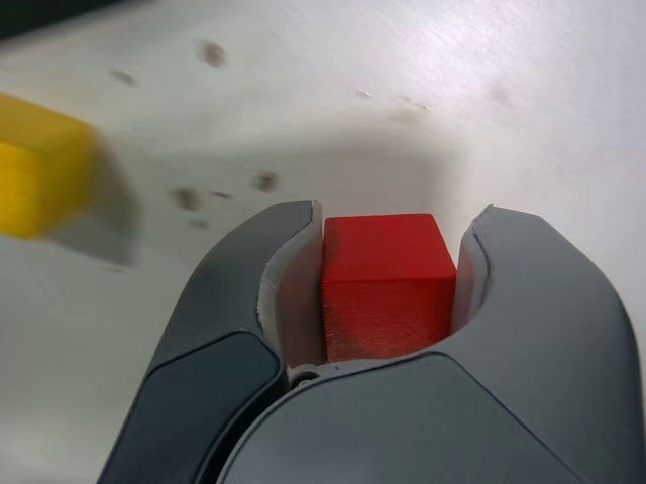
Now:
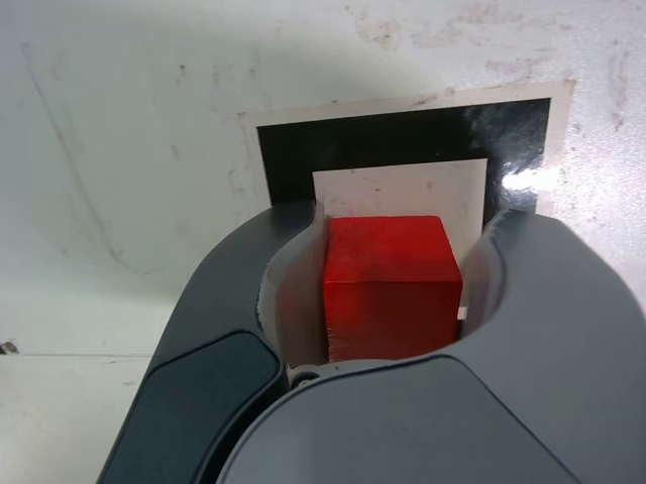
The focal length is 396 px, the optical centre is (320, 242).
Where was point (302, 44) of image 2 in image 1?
out of view
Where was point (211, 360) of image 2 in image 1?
on the gripper
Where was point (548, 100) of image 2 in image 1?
out of view
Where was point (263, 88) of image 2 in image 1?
out of view
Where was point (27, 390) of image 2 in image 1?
out of view
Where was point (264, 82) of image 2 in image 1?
out of view
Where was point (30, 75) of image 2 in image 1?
out of view
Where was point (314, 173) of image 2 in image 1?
out of view
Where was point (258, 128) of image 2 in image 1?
out of view
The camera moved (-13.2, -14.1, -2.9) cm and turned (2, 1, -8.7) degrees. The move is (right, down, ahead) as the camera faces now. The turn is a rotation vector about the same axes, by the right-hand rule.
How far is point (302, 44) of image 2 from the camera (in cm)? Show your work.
Same point in image 1: out of view, so can't triangulate
Depth by eye ≈ 12.6 cm
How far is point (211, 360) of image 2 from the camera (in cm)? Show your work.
Same point in image 1: it moves with the camera, so can't triangulate
Depth by eye ≈ 7.0 cm
